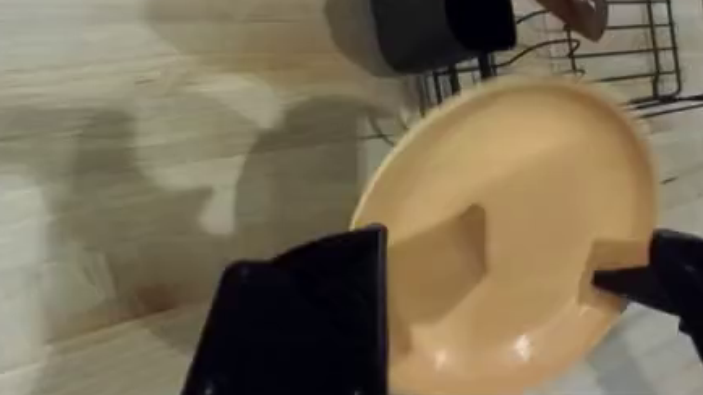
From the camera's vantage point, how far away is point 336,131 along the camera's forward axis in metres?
0.455

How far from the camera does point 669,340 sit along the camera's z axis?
677 mm

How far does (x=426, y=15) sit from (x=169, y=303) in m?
0.247

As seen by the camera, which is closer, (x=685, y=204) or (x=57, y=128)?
(x=57, y=128)

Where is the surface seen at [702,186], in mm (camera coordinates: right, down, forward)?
(445, -13, 721)

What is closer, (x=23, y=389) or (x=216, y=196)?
(x=23, y=389)

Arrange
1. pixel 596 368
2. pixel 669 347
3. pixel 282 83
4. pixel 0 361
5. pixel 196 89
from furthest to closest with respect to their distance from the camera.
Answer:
pixel 669 347 > pixel 596 368 > pixel 282 83 > pixel 196 89 > pixel 0 361

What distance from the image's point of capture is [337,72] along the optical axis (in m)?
0.456

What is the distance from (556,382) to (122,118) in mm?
462

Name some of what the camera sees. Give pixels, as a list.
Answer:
- plate (524,220)

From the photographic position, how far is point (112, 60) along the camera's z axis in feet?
1.231

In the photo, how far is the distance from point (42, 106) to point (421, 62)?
0.780 feet

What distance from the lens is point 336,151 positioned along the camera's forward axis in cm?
45.4

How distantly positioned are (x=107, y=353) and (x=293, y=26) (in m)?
0.255

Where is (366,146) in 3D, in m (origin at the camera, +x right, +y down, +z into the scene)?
(0.013, -0.041, 0.469)

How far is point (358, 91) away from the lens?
0.465m

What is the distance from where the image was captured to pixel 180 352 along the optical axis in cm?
39.4

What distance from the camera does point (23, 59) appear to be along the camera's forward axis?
1.154ft
